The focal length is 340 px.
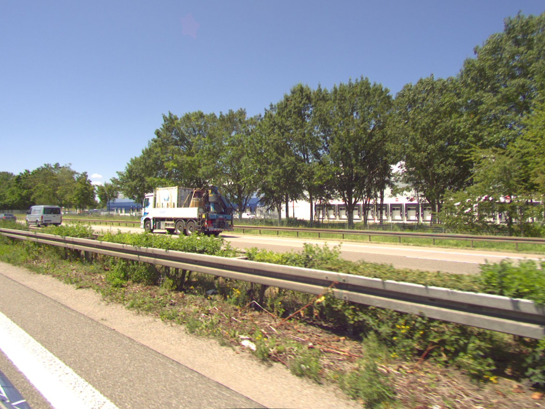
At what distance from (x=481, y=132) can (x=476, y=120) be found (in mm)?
1270

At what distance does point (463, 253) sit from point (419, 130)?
68.7 feet

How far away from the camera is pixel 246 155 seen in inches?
2208

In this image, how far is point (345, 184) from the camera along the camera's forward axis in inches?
1716

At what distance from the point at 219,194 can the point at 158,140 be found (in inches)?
1587

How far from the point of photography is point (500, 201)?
23.3 metres

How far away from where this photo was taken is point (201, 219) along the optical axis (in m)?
23.5

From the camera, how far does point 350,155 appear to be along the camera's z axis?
4421cm

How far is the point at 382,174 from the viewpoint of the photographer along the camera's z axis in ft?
154

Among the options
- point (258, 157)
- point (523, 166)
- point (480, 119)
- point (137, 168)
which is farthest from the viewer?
point (137, 168)

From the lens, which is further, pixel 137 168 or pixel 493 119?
pixel 137 168

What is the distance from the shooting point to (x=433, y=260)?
40.8ft

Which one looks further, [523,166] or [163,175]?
[163,175]

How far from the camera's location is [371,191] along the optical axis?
4854 cm

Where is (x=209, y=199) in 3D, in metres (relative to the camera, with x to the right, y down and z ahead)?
(-4.45, -0.31, 23.79)

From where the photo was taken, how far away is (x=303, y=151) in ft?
147

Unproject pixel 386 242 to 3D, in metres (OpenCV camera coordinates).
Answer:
(7.16, 2.34, 21.63)

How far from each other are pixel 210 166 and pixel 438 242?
35662 millimetres

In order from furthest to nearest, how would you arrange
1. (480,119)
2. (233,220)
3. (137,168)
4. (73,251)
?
(137,168) > (480,119) > (233,220) > (73,251)

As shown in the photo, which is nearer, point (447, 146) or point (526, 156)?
point (526, 156)

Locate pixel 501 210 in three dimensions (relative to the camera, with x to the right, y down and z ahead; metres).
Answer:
(16.42, 0.42, 25.03)

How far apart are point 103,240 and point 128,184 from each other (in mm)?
59901

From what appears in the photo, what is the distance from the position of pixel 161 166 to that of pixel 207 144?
1417 cm
